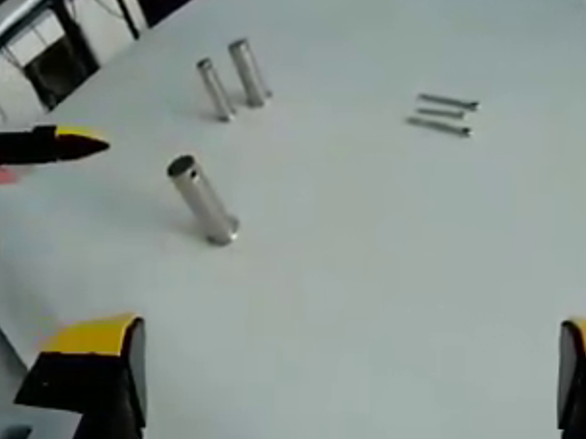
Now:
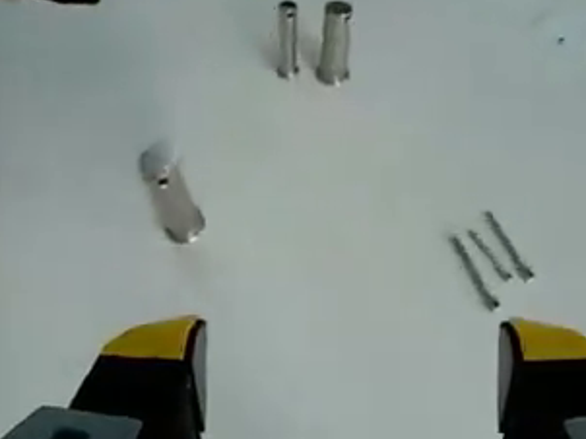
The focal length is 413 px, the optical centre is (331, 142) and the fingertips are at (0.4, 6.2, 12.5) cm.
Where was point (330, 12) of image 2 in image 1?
[234, 49]
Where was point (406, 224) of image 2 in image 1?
[374, 132]
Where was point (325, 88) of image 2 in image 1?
[260, 109]
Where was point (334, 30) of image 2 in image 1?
[244, 60]
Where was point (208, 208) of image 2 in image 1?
[235, 210]
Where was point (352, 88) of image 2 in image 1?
[280, 97]
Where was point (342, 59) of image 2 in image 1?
[260, 83]
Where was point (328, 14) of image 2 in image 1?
[234, 52]
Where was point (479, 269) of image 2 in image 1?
[439, 121]
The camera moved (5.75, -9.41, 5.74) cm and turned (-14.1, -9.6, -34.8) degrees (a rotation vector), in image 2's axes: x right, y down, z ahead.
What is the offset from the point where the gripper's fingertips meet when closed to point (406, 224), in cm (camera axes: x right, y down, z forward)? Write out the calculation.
Match in image 1: (374, 132)
Lens distortion: small
With the camera's turn undone = (374, 132) rotated by (14.1, 9.6, 34.8) degrees = (473, 82)
Parallax in y = 82 - 224 = -142 px
Pixels from centre = 82 - 142 = -60 px
Depth = (focal length * move down - pixels from centre * move ahead) / parallax = (413 * (-9.41) - (-60) * 5.74) / (-142) = (-3886.33 - (-344.4)) / (-142) = -3541.93 / (-142) = 24.9 cm
Right of the camera ~ 4.7 cm
Down from the camera ~ 5.1 cm
From the fingertips = (right, down, depth) - fingertips = (4.7, 5.1, 24.9) - (0.4, 6.2, 12.5) = (4.3, -1.1, 12.4) cm
Would the fingertips close on that exact spot? no
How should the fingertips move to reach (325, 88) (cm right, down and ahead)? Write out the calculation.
Match in image 1: (260, 109)
Lens distortion: small
With the camera's turn undone = (260, 109) rotated by (14.1, 9.6, 34.8) degrees = (388, -7)
Parallax in y = -7 - 88 = -95 px
Pixels from centre = -7 - 142 = -149 px
Depth = (focal length * move down - pixels from centre * move ahead) / parallax = (413 * (-9.41) - (-149) * 5.74) / (-95) = (-3886.33 - (-855.26)) / (-95) = -3031.07 / (-95) = 31.9 cm
Right of the camera = (x - centre x) * depth / focal length = (325 - 331) * 31.9 / 413 = -0.5 cm
Down from the camera = (y - centre y) * depth / focal length = (88 - 142) * 31.9 / 413 = -4.2 cm
From the fingertips = (right, down, depth) - fingertips = (-0.5, -4.2, 31.9) - (0.4, 6.2, 12.5) = (-0.9, -10.4, 19.4) cm
Would the fingertips close on that exact spot? no
